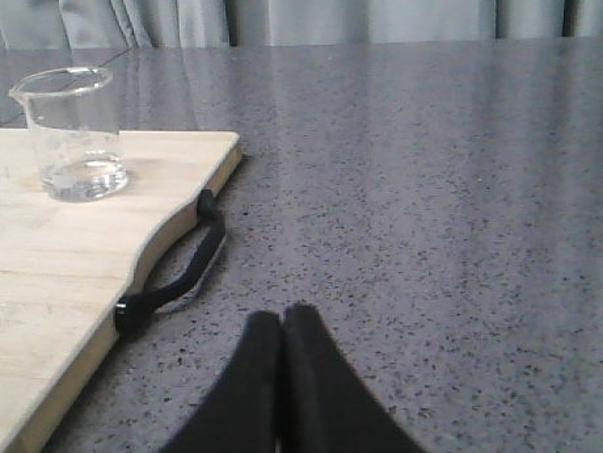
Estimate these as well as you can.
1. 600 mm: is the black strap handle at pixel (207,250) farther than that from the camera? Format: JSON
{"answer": false}
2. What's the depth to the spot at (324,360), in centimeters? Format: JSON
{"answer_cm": 9.5}
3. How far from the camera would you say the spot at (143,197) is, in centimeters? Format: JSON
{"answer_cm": 33.4}
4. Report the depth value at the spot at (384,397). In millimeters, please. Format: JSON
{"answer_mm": 225}
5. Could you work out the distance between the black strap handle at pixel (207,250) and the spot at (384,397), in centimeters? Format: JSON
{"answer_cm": 11.2}
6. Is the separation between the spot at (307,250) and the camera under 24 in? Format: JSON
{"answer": true}
